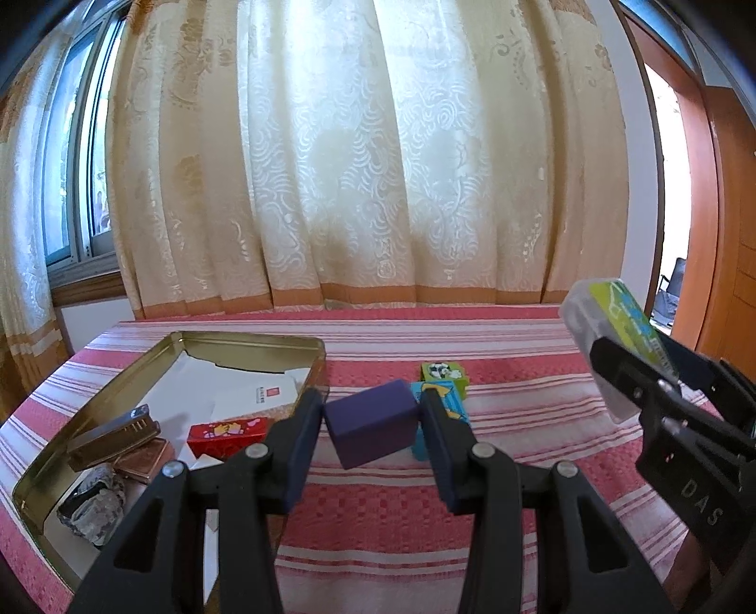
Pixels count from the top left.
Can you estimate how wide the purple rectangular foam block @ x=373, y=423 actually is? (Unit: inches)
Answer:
approximately 1.4in
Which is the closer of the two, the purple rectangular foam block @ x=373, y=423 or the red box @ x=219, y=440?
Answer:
the purple rectangular foam block
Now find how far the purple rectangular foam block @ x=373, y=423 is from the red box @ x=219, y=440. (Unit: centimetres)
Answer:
approximately 12.9cm
